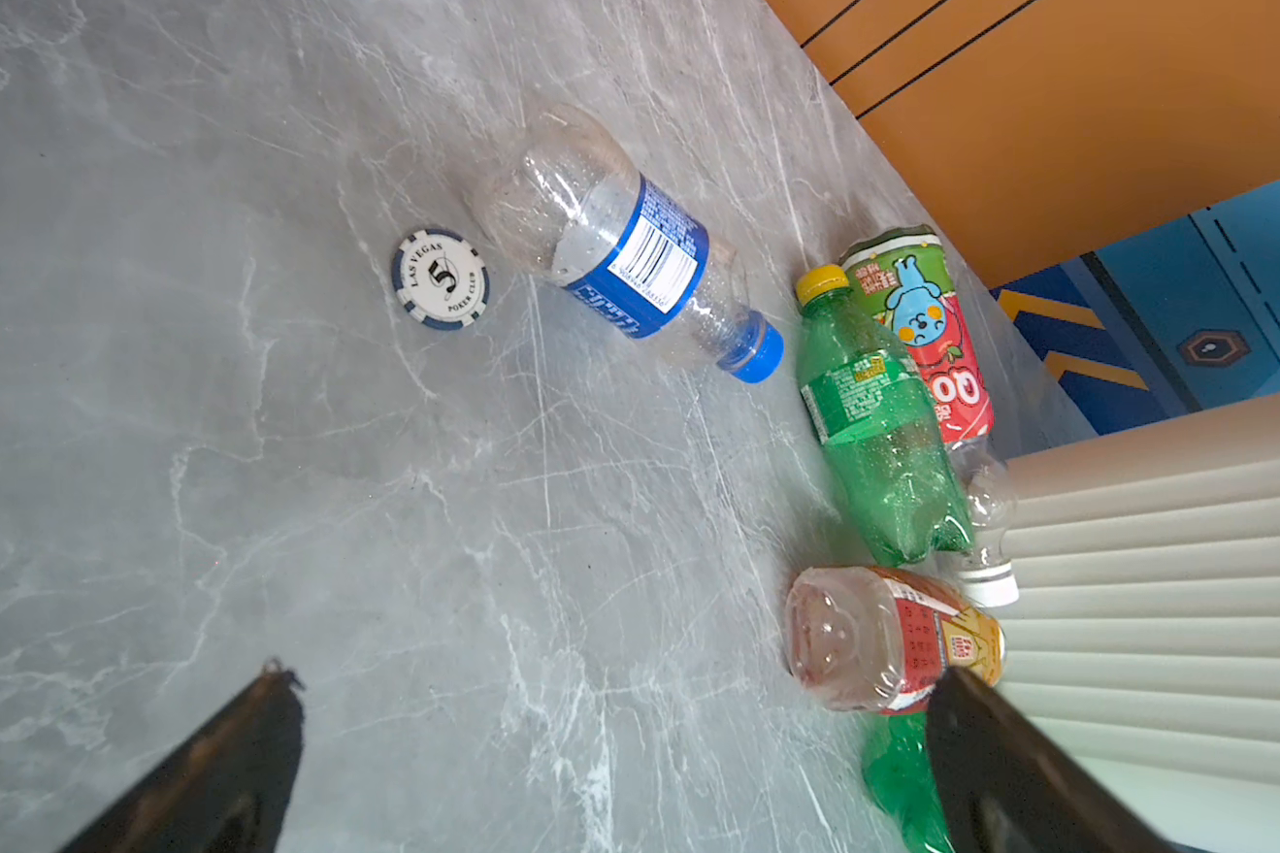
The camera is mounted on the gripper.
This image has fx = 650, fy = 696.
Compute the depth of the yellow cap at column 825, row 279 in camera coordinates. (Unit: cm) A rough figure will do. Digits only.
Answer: 38
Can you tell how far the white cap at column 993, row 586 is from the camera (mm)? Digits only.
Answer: 371
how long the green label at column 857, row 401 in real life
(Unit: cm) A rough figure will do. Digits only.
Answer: 6
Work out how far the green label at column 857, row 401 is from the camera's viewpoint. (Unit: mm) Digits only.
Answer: 344
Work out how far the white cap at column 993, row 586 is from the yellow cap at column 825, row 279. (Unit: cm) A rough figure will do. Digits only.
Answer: 19
